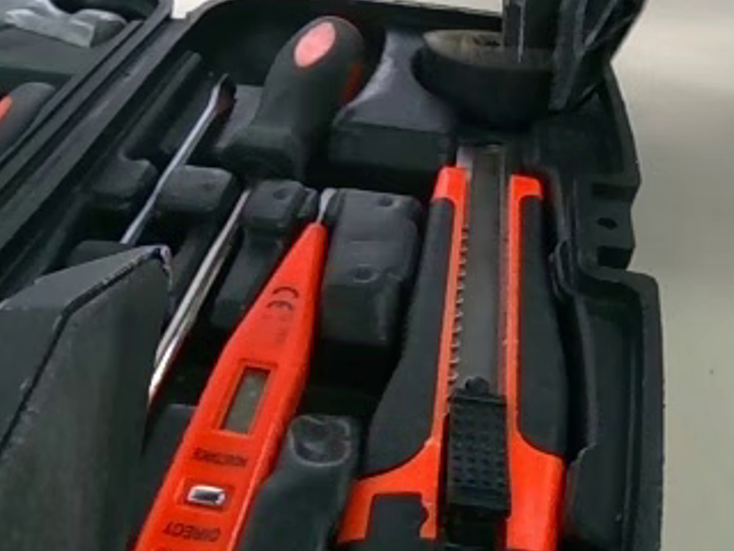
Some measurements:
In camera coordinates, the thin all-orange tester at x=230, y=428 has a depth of 16.6 centimetres.
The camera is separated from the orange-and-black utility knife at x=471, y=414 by 17.2 centimetres.
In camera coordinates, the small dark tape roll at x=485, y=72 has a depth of 26.9 centimetres.
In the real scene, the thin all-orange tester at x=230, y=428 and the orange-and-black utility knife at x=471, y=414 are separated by 4.4 centimetres, point to point.
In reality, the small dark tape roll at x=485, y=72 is 4.4 centimetres wide.
